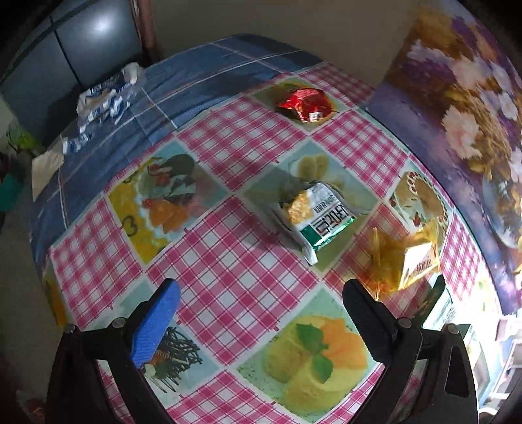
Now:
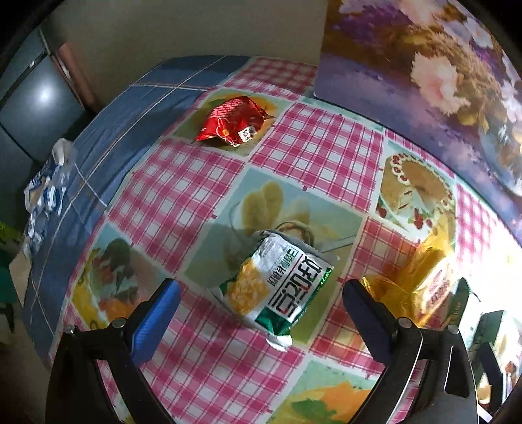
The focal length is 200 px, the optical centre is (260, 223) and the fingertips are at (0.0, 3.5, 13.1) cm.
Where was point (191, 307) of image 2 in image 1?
[241, 219]
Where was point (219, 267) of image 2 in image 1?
[272, 196]
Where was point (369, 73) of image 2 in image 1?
[412, 108]
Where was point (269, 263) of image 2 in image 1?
[317, 198]
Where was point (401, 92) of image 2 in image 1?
[431, 130]
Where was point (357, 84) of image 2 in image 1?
[401, 112]
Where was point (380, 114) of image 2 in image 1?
[410, 141]
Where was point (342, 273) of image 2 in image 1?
[357, 231]
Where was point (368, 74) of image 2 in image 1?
[411, 108]
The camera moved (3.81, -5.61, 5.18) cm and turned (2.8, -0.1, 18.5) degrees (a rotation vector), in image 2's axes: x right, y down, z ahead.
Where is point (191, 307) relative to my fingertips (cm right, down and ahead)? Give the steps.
Match in image 1: (241, 219)
Lens distortion: too large to triangulate
Depth by eye: about 14.4 cm
Right of the camera: about -5.5 cm
Down from the camera: about 6.7 cm
From the fingertips = (right, down, depth) - fingertips = (-5.5, 6.7, 14.4) - (0.0, 3.5, 13.1) = (-5.5, 3.2, 1.3) cm
Between the fingers? no
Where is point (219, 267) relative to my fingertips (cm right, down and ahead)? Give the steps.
Match in image 1: (272, 196)
Lens distortion: small
Without the rotation = (272, 196) rotated by (-2.8, 0.1, -18.5) degrees = (265, 203)
Parallax in y = 203 - 267 = -64 px
Pixels from centre = 203 - 223 = -20 px
Depth = (focal length * move down - pixels from centre * move ahead) / parallax = (200 * (-5.61) - (-20) * 5.18) / (-64) = (-1122 - (-103.6)) / (-64) = -1018.4 / (-64) = 15.9 cm
Right of the camera = (x - centre x) * depth / focal length = (219 - 260) * 15.9 / 200 = -3.3 cm
Down from the camera = (y - centre y) * depth / focal length = (267 - 223) * 15.9 / 200 = 3.5 cm
From the fingertips = (right, down, depth) - fingertips = (-3.3, 3.5, 15.9) - (0.0, 3.5, 13.1) = (-3.3, 0.0, 2.8) cm
Between the fingers? no
